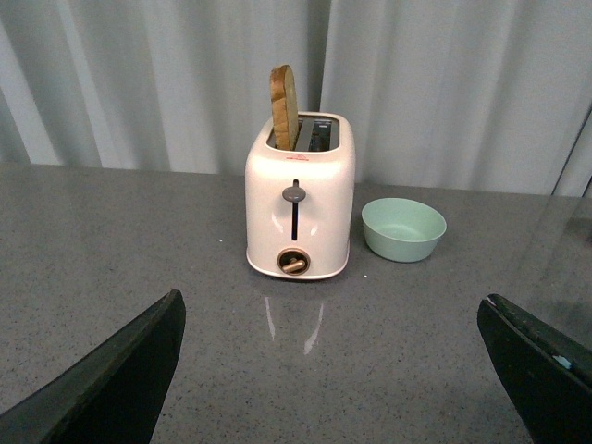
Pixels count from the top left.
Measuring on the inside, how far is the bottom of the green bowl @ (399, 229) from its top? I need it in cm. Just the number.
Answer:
4
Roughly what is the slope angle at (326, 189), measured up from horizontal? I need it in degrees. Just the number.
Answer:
80
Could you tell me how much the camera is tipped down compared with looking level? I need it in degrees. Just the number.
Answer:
30
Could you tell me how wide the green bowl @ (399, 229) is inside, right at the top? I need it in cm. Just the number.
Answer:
12
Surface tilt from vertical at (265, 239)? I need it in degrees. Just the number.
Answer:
1
